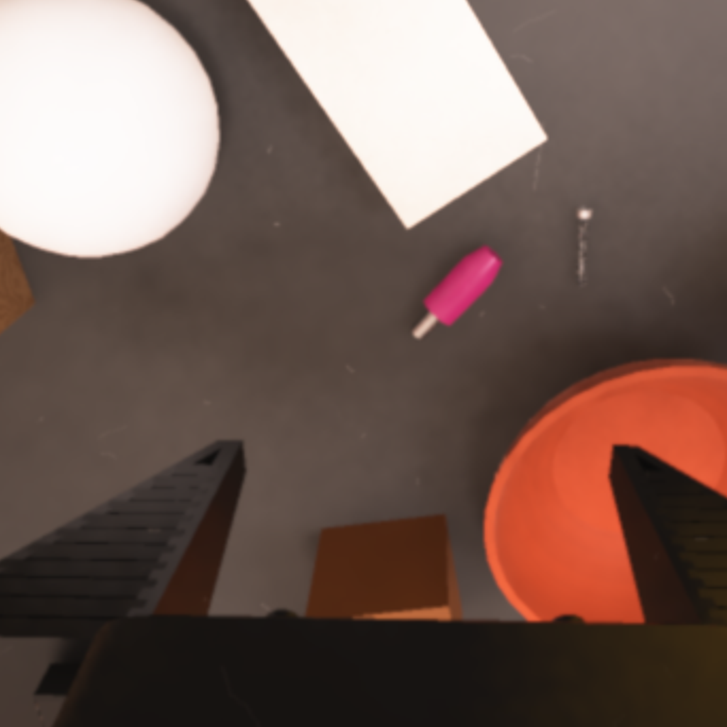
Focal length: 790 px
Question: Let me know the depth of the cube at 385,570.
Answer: 27.1 cm

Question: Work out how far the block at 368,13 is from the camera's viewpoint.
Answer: 19.5 cm

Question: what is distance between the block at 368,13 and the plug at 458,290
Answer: 8.4 cm

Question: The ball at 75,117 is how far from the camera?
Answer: 17.2 cm

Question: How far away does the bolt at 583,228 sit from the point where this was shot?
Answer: 23.5 cm

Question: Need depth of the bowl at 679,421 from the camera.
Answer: 26.3 cm

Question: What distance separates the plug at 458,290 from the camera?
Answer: 23.9 cm

